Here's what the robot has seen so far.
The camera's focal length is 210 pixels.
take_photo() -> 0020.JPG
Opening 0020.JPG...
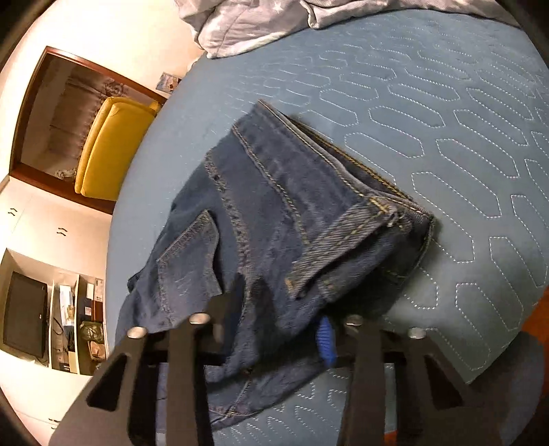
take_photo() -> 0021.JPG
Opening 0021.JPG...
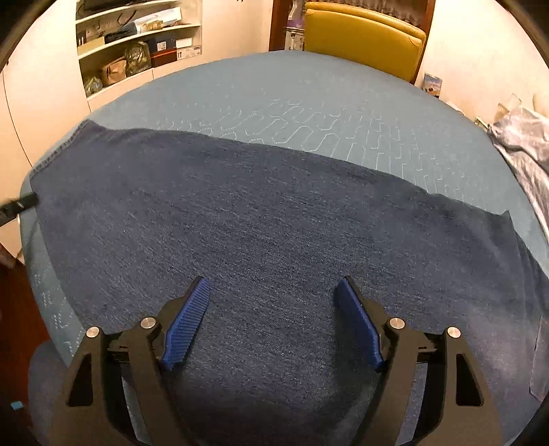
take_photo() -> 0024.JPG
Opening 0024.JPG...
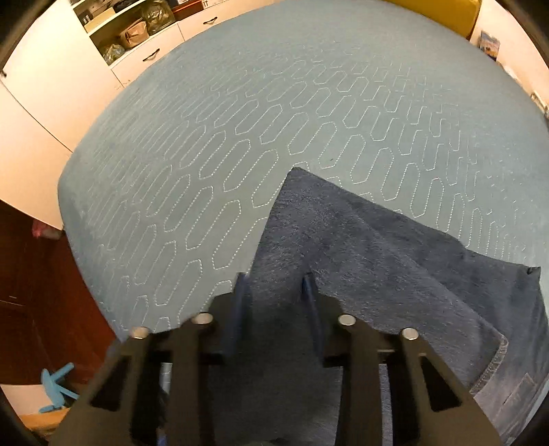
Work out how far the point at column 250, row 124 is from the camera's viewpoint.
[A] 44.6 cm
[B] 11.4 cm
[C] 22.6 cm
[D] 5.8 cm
[C] 22.6 cm
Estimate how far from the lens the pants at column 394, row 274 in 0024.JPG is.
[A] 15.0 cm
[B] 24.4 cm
[A] 15.0 cm
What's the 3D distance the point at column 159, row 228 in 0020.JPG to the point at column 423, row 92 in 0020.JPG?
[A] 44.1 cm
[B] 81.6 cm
[A] 44.1 cm
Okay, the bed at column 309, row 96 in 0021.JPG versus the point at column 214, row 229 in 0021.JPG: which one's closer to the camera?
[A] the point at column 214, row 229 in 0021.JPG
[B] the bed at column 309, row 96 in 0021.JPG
[A] the point at column 214, row 229 in 0021.JPG
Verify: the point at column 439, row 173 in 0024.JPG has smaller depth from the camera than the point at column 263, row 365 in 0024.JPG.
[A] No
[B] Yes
[A] No
